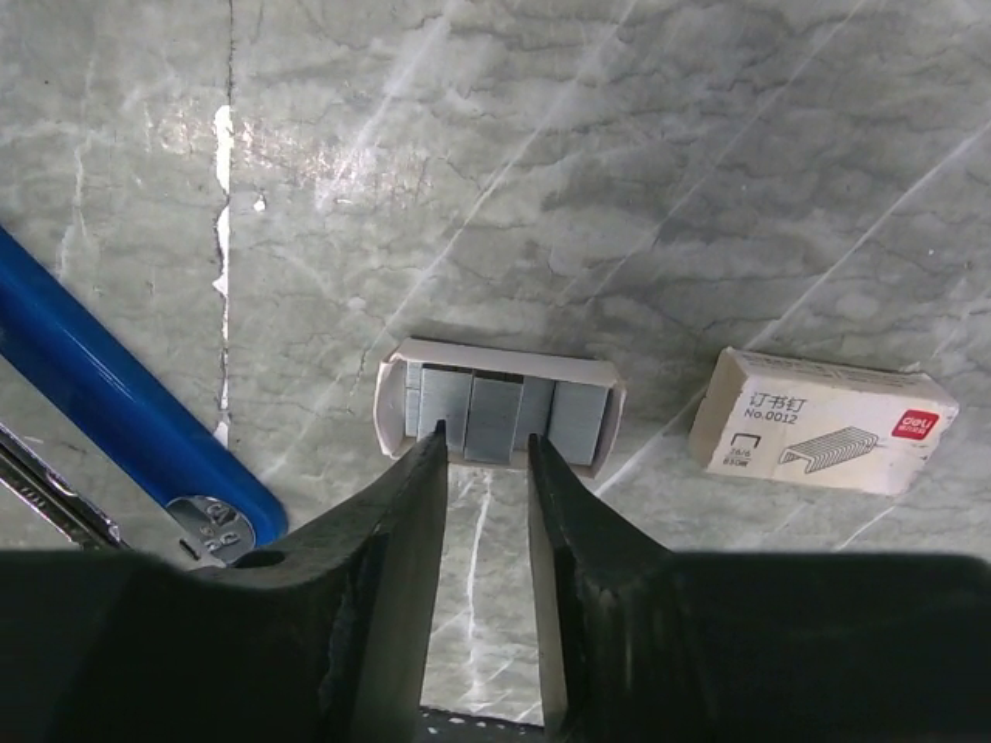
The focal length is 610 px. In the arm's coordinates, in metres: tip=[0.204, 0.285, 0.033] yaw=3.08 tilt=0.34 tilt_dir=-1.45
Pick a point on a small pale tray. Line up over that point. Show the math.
Small pale tray: pixel (496, 406)
Going straight down, the gripper lands at: (488, 424)
Error right in the picture ≈ 0.002 m
Error up in the picture ≈ 0.005 m
Picture right, in the arm's axes = (cos(yaw), sin(yaw)) = (cos(3.08), sin(3.08)) = (-0.998, 0.062)
Picture up, in the arm's axes = (-sin(yaw), cos(yaw)) = (-0.062, -0.998)
Move = error right × picture right + error up × picture up = 0.002 × (-0.998, 0.062) + 0.005 × (-0.062, -0.998) = (-0.002, -0.005) m
Target = tip + move = (0.204, 0.285) + (-0.002, -0.005) = (0.202, 0.280) m
Length of the move = √((-0.002)² + (-0.005)²) = 0.005 m
Lined up already (within 0.02 m)? 0.005 < 0.02, so yes
